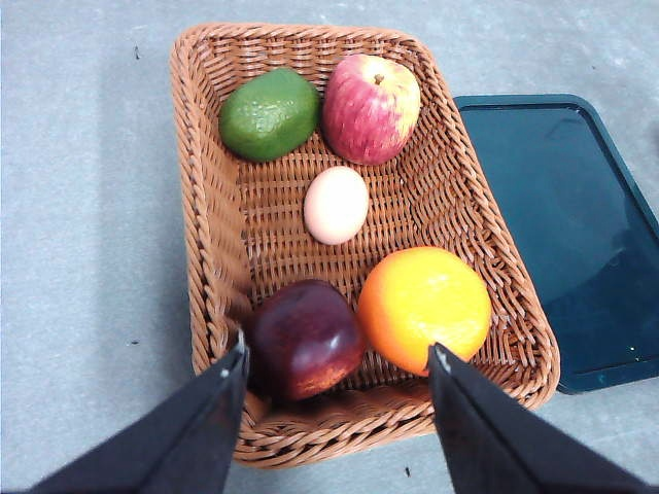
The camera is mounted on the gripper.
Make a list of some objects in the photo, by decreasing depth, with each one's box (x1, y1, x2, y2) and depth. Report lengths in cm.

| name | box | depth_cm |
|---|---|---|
| dark blue tray | [455, 95, 659, 393] | 39.5 |
| brown wicker basket | [171, 24, 559, 467] | 32.1 |
| red apple | [322, 55, 420, 165] | 31.5 |
| green avocado | [219, 68, 320, 162] | 31.4 |
| egg | [304, 166, 369, 245] | 30.6 |
| orange fruit | [357, 247, 491, 376] | 25.9 |
| red apple | [245, 280, 366, 400] | 23.6 |

